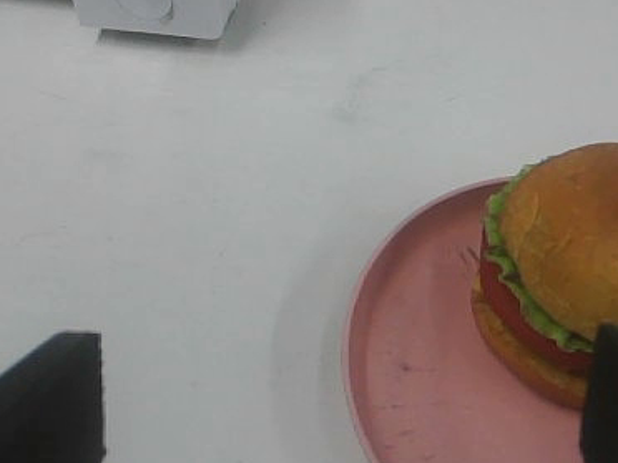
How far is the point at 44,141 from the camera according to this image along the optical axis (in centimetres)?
49.2

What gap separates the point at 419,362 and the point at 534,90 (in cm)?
21.2

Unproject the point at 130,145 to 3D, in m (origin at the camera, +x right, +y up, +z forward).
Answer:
(-0.105, 0.051, 0.490)

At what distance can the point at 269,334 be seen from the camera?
41.3cm

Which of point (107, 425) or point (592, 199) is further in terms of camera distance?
point (107, 425)

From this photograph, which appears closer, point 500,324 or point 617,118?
point 500,324

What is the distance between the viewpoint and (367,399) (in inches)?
15.18

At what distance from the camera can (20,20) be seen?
1.832ft

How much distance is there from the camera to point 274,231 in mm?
451

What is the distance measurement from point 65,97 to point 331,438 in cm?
27.3

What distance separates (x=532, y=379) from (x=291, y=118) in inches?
8.48

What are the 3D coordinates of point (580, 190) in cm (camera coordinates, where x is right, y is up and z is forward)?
(11.2, 1.7, 33.9)

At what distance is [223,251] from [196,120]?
0.10 meters

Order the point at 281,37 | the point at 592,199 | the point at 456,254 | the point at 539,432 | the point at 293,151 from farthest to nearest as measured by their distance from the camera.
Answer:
the point at 281,37 > the point at 293,151 > the point at 456,254 > the point at 539,432 > the point at 592,199

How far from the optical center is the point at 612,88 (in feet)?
1.70

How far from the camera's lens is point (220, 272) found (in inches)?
17.15

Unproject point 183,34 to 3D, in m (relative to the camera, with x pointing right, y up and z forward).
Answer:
(-0.079, 0.125, 0.521)

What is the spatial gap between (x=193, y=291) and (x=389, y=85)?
0.617 feet

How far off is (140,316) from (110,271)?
1.29 inches

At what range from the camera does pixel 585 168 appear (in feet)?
1.14

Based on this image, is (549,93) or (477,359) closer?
(477,359)

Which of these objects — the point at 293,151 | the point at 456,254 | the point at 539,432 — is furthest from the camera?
the point at 293,151

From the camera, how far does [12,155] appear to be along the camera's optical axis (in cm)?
48.6
